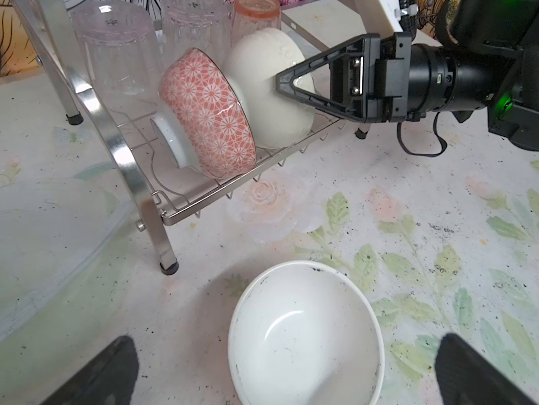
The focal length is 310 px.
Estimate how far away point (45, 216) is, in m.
0.308
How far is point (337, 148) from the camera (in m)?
0.435
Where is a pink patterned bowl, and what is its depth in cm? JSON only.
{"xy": [197, 94], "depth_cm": 23.7}
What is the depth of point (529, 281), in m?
0.359
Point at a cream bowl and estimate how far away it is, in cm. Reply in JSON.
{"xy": [307, 348], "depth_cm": 27.8}
